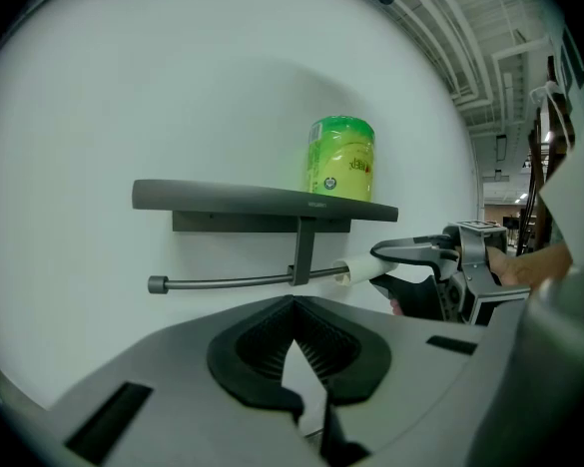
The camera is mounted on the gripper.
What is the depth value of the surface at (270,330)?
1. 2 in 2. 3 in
2. 3 in

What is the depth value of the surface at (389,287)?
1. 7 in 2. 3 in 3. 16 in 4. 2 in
1. 7 in

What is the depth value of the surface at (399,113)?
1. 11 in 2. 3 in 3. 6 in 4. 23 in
1. 11 in

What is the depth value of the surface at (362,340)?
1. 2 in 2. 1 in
1. 2 in

